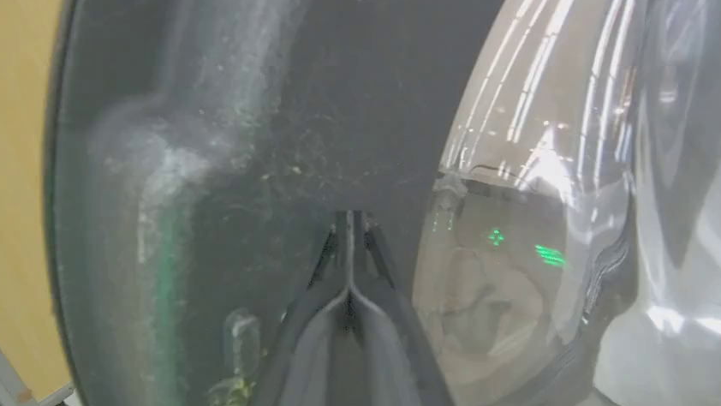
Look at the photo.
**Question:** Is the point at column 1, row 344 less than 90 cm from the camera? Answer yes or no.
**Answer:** yes

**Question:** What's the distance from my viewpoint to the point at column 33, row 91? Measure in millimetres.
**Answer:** The distance from the camera to the point at column 33, row 91 is 401 mm.

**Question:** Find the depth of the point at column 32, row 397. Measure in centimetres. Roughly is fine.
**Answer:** The camera sees the point at column 32, row 397 at a depth of 53 cm.

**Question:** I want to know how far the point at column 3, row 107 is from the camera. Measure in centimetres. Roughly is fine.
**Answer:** The distance between the lens and the point at column 3, row 107 is 39 cm.

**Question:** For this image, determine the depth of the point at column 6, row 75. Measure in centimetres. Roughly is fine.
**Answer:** The point at column 6, row 75 appears at a camera distance of 38 cm.

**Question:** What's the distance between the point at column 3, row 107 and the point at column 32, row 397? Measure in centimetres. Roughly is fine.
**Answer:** Taking depth into account, the point at column 3, row 107 and the point at column 32, row 397 are 39 cm apart.

